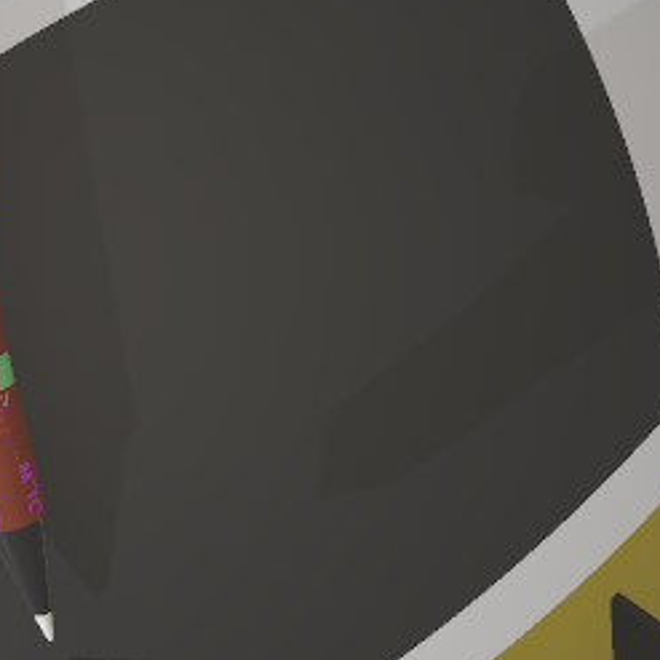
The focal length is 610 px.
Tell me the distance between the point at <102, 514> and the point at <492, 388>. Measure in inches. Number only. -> 4.8
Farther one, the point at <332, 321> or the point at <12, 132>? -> point at <332, 321>
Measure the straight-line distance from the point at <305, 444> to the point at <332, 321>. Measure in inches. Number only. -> 1.3
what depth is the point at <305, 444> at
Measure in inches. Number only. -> 6.3
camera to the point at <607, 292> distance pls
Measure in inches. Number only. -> 8.2
